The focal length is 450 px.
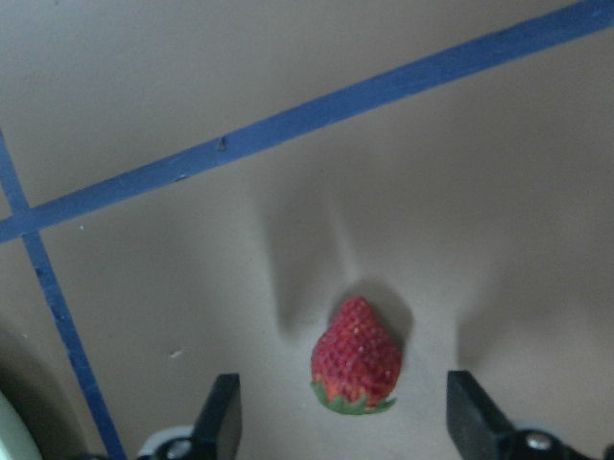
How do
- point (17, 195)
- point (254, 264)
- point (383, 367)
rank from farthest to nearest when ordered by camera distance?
1. point (17, 195)
2. point (254, 264)
3. point (383, 367)

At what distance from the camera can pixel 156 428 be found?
0.198 m

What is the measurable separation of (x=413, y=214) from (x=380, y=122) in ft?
0.110

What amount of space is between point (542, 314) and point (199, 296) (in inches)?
5.00

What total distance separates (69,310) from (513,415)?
0.186 metres

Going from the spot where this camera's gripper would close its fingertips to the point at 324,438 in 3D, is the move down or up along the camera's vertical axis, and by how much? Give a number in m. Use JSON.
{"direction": "down", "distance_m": 0.026}

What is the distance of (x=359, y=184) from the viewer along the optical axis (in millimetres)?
157

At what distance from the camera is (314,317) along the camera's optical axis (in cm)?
17.0

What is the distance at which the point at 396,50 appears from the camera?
0.146 metres

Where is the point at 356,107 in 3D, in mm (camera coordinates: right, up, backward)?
(16, 42, -152)

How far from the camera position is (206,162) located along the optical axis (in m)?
0.168

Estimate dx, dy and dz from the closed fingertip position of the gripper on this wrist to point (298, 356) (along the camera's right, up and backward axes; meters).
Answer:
(-0.016, 0.009, -0.014)

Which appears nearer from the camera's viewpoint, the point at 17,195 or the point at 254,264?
the point at 254,264

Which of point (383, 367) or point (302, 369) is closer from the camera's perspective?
point (383, 367)

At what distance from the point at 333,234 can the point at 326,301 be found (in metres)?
0.026

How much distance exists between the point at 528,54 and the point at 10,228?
0.215 metres

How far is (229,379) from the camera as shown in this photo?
14.8 centimetres

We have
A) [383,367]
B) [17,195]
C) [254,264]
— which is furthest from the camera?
[17,195]

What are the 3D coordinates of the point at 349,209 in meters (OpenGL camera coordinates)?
(0.015, 0.008, -0.159)

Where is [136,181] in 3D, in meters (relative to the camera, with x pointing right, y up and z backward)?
(-0.068, 0.020, -0.177)

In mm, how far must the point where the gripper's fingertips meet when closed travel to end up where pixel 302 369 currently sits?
21

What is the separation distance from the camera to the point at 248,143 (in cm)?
16.3

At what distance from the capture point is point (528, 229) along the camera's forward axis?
14.7 cm

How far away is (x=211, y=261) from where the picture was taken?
17.6cm

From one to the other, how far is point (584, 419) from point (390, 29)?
149 mm

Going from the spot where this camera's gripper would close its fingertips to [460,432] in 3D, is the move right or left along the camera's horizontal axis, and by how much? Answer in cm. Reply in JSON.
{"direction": "right", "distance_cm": 3.5}

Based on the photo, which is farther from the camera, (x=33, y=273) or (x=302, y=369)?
(x=33, y=273)
